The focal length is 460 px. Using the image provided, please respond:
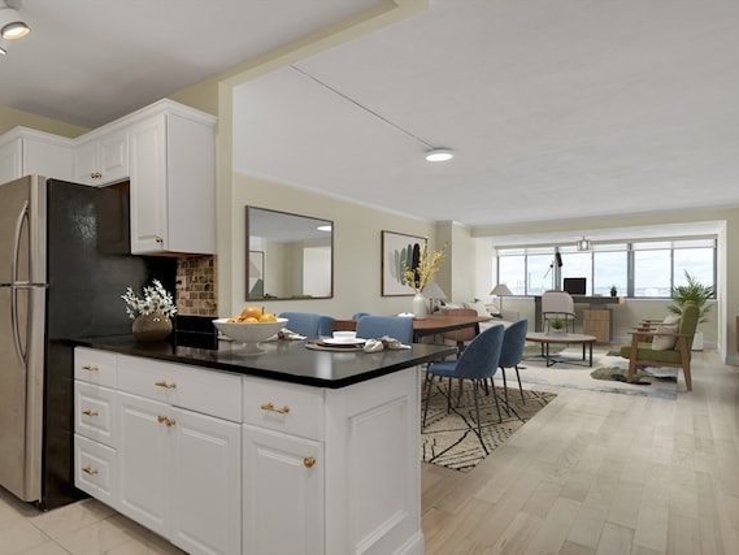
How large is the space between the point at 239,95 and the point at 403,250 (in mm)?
5055

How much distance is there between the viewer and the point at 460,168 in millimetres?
4882

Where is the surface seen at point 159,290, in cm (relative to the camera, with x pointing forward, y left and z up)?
(265, 123, -8)

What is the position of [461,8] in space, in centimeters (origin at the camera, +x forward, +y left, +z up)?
(207, -41, 121)

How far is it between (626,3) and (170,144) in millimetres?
2336

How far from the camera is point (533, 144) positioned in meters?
4.06

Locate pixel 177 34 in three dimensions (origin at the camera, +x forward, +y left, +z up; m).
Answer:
(2.28, 0.96, 1.22)

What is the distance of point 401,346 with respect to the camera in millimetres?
2062

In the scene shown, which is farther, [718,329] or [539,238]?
[539,238]

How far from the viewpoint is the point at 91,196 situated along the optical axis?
2.56 m

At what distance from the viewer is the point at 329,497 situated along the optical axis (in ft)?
4.80

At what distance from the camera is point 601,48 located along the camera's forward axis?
2421 millimetres

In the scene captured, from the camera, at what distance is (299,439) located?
4.97ft

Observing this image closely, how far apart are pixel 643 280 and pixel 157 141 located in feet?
33.8

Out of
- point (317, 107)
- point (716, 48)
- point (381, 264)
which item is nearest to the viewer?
point (716, 48)

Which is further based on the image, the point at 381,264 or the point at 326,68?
the point at 381,264

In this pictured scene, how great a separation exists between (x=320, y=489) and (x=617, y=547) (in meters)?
1.48

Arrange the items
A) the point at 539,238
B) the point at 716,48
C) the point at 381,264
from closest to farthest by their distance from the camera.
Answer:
the point at 716,48 < the point at 381,264 < the point at 539,238

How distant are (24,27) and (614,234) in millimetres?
9542

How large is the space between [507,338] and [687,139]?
2256 millimetres

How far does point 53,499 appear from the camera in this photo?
7.71 ft

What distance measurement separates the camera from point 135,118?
2.66m

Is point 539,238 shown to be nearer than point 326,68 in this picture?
No
